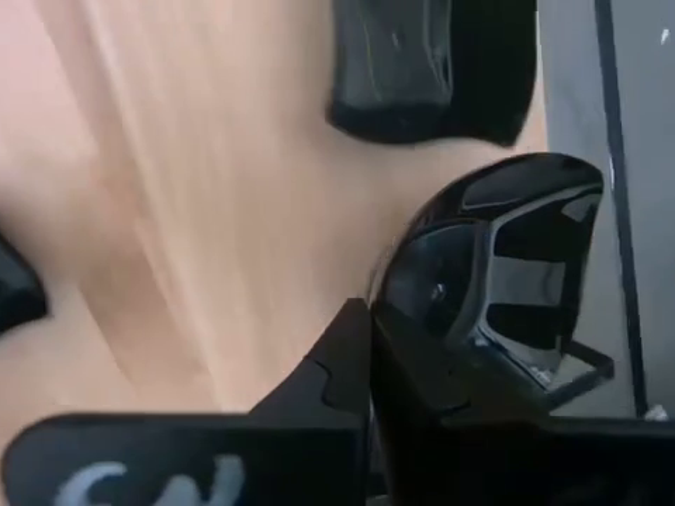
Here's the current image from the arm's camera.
* **point 442,162 depth estimate:** 40 cm
* **point 104,107 depth estimate:** 29 cm
* **point 149,356 depth estimate:** 33 cm
